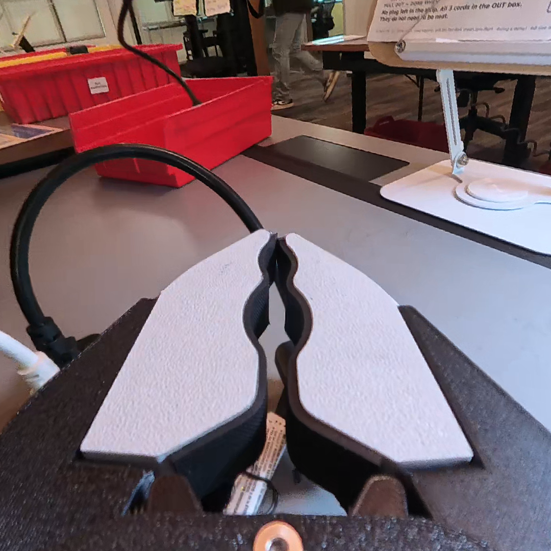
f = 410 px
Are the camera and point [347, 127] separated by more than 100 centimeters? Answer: Yes
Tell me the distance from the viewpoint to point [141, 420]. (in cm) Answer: 7.0 centimeters
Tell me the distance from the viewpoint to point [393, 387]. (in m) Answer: 0.075 meters
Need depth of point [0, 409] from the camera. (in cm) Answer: 28.8 centimeters
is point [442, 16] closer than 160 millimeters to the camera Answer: No
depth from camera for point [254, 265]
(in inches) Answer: 4.3 inches
